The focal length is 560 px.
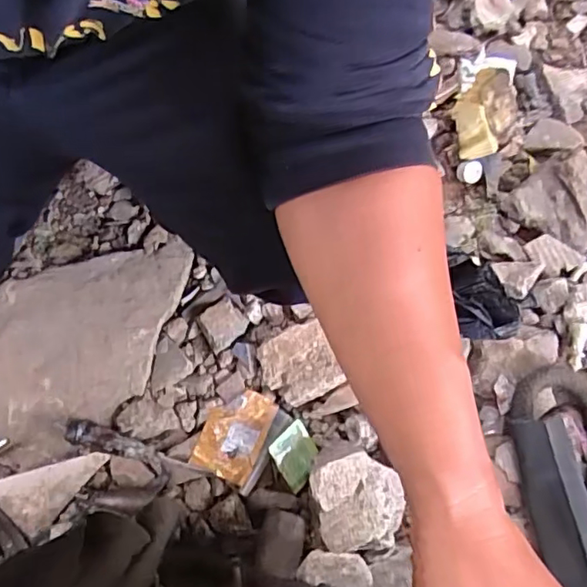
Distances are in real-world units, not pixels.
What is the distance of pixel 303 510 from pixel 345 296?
42.7cm

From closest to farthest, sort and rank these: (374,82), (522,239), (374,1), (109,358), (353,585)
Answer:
(374,1) < (374,82) < (353,585) < (109,358) < (522,239)

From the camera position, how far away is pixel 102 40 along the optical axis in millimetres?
366

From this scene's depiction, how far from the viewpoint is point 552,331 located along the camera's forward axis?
68.8cm

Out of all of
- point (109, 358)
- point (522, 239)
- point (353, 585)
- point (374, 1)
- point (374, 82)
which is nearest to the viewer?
point (374, 1)

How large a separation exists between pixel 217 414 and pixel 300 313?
6.17 inches

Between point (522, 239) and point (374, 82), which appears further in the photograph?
point (522, 239)

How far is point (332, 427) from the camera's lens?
26.21 inches

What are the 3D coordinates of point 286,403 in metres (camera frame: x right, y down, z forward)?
(-0.008, 0.131, 0.672)

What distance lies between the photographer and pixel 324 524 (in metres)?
0.604

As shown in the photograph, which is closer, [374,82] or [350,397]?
[374,82]

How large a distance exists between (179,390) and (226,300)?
0.122 metres

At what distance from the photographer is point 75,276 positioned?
0.681 meters

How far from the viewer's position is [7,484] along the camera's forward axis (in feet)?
2.063

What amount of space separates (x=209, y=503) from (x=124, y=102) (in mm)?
454

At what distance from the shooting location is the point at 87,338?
25.75 inches

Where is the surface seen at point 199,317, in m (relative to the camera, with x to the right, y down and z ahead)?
(-0.114, 0.029, 0.681)

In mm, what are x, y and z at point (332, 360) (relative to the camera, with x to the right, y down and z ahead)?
(46, 79, 667)

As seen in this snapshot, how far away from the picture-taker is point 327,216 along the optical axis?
11.37 inches

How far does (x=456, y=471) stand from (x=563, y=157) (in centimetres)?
60.0

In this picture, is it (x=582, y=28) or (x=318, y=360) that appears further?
(x=582, y=28)

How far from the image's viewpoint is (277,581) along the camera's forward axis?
1.781 feet

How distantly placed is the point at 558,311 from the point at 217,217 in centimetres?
48.0
